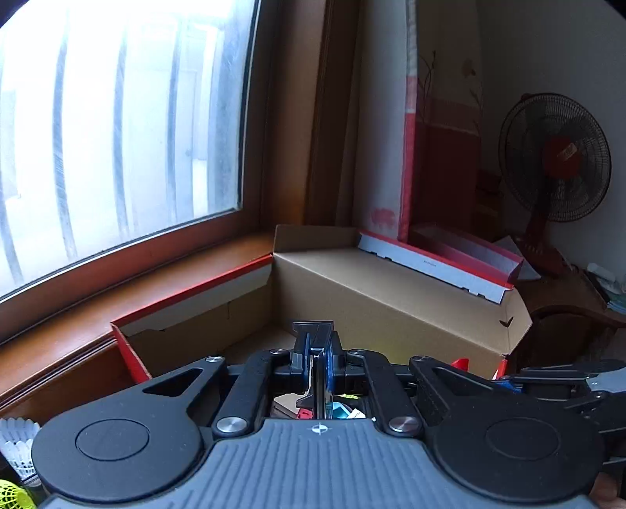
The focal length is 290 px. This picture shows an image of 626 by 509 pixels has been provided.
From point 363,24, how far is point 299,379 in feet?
1.98

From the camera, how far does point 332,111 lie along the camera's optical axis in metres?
0.47

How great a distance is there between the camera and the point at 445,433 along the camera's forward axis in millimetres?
53

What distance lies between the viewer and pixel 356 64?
1.509 feet

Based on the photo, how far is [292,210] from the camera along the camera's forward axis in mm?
525

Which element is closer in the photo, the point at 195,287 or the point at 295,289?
the point at 195,287

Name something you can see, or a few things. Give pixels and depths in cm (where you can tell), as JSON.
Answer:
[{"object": "open cardboard box", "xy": [376, 298], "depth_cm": 33.2}, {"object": "standing fan", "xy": [556, 165], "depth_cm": 70.0}, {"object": "wood-framed window", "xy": [117, 129]}]

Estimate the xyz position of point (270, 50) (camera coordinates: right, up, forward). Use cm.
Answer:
(-8.6, 38.3, 40.9)

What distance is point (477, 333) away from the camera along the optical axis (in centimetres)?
28.7

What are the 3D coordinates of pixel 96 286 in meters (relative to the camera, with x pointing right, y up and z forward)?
(-0.294, -0.024, 0.307)

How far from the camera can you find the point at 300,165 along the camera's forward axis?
486 mm

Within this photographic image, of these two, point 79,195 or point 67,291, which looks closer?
point 67,291

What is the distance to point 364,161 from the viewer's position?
0.55 meters

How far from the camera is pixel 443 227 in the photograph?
708mm

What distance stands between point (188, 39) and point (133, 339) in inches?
21.01

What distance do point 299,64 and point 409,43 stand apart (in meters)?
0.20

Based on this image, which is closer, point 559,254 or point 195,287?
point 195,287

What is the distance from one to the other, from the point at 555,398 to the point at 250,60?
572 millimetres
